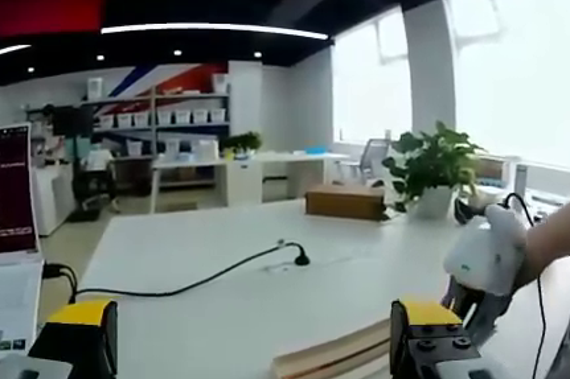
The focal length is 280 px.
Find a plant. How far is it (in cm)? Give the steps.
Pixel: (247, 141)
Edge pixels: (221, 145), (260, 139)
Span in pixels = sqrt((260 - 221)^2 + (145 - 139)^2) = 39 px
Actual span: about 50.1 cm
Depth = focal length * actual span / span in pixels = 280 * 50.1 / 39 = 359.7 cm
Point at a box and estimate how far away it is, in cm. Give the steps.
Pixel: (339, 201)
Edge pixels: (305, 197), (383, 204)
Span in pixels = sqrt((383 - 305)^2 + (204 - 197)^2) = 78 px
Actual span: about 28.3 cm
Depth = focal length * actual span / span in pixels = 280 * 28.3 / 78 = 101.6 cm
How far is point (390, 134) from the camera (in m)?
3.46
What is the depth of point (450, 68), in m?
2.38
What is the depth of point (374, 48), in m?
3.62
